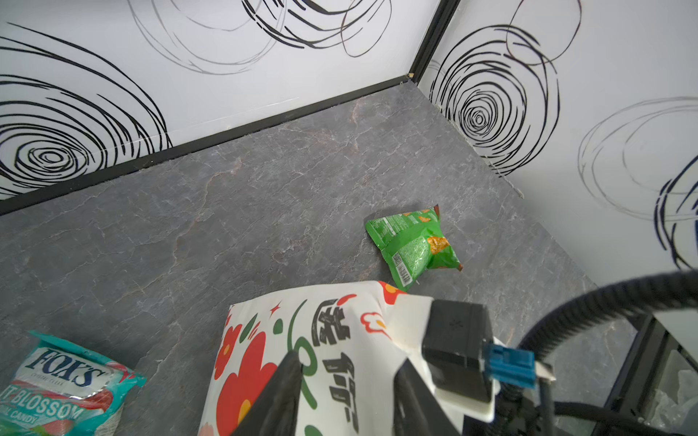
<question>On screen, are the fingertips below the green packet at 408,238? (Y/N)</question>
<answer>Y.</answer>
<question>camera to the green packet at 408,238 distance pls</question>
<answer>Around 38.0 centimetres.</answer>
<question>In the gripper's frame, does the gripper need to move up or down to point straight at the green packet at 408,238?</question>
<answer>Down.</answer>
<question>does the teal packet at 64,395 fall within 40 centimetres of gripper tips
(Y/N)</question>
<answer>Y.</answer>
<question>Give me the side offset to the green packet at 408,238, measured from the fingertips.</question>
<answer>9.6 centimetres to the right.</answer>
